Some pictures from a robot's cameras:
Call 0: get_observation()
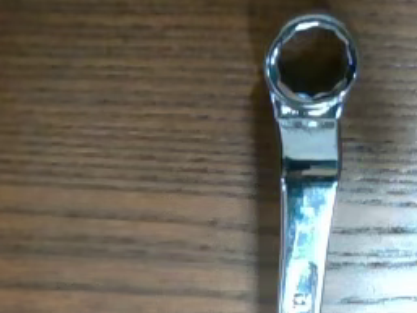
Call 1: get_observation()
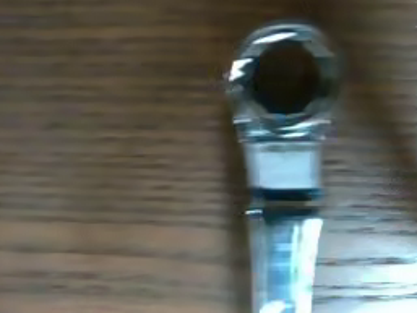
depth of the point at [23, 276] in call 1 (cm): 12
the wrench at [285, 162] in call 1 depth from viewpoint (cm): 9
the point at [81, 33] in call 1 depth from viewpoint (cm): 9
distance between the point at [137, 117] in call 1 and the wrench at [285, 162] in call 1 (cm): 3
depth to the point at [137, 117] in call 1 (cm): 10
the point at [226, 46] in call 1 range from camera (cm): 9
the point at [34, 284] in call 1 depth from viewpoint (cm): 12
